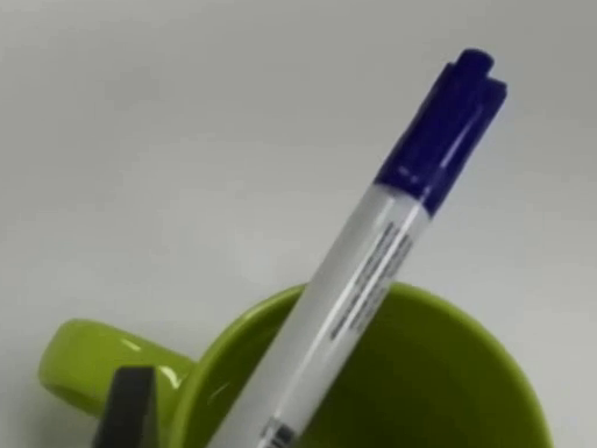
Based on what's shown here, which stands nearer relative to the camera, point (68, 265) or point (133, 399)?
point (133, 399)

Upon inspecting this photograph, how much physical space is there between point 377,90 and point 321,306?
0.16m

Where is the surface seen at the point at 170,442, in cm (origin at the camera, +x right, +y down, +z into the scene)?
(-2.7, 4.5, 17.2)

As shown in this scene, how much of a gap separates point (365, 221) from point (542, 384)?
5.87 inches

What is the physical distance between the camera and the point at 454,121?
184mm

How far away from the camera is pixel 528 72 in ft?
1.09

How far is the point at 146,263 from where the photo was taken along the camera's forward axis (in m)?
0.28

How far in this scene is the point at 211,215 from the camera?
292 millimetres

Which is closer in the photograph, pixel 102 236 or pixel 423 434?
pixel 423 434

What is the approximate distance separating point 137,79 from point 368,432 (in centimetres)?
14.5

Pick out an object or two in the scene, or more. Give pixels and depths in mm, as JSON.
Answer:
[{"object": "white pen", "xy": [300, 355], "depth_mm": 166}, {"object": "blue cap", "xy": [441, 132], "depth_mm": 183}]

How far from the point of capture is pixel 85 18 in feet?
1.00

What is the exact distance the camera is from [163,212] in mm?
289

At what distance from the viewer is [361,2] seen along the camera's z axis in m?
0.33

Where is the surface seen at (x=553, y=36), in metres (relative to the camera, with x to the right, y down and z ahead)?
(0.095, -0.070, 0.338)

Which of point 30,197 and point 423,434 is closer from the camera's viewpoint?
point 423,434

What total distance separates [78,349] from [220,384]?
0.04m

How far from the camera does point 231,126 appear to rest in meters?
0.30
